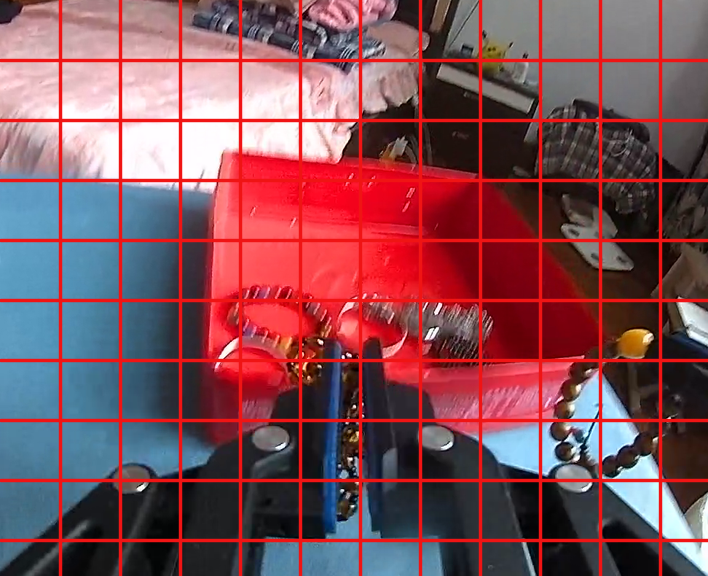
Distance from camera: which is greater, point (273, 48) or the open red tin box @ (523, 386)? point (273, 48)
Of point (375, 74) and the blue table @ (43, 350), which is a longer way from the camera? point (375, 74)
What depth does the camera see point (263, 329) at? 0.291 m
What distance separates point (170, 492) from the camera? 0.071 m
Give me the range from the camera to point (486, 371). 0.223 m
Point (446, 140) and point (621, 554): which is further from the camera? point (446, 140)
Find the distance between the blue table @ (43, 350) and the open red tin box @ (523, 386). 0.291 m
